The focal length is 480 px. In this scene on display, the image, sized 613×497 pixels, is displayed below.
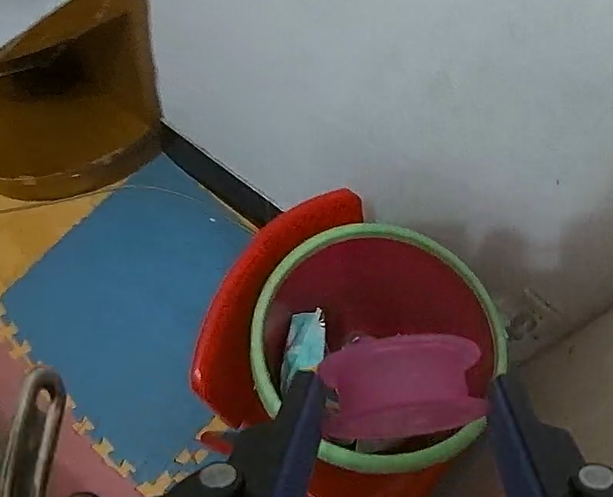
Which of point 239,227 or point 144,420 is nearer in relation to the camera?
point 144,420

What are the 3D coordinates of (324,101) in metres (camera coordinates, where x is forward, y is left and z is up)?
(0.634, -0.019, 0.200)

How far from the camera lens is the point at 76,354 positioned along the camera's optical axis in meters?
0.865

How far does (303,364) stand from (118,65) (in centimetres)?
75.5

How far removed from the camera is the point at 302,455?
92 millimetres

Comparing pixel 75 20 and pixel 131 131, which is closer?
pixel 75 20

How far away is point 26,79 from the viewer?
98.0 cm

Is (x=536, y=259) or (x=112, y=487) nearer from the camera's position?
(x=536, y=259)

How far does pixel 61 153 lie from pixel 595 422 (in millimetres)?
1078

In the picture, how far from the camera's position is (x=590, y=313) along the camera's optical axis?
562 millimetres

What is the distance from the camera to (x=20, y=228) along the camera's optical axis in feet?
3.213

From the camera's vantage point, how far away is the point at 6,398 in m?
0.803

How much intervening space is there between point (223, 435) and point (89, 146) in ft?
2.182

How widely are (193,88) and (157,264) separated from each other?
14.41 inches

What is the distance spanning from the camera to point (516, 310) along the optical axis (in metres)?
0.663

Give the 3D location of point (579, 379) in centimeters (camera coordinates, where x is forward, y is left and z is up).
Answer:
(46.3, -30.4, -15.1)

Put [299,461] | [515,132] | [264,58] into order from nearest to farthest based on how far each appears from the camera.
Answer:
[299,461] → [515,132] → [264,58]

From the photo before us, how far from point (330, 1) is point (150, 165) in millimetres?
704

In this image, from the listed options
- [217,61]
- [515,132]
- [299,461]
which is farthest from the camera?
[217,61]

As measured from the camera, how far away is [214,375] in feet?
1.401

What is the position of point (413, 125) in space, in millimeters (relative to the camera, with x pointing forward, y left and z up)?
(559, -127, 152)

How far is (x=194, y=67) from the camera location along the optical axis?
2.575 feet

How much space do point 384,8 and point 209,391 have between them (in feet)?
1.396
